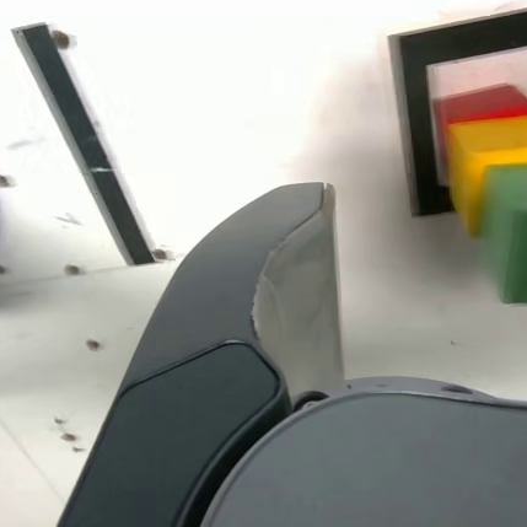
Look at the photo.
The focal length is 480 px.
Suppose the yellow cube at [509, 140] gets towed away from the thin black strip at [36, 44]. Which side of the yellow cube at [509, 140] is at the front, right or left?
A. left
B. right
B
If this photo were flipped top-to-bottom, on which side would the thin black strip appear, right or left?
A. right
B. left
B
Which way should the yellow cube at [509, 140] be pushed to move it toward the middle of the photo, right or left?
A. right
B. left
B
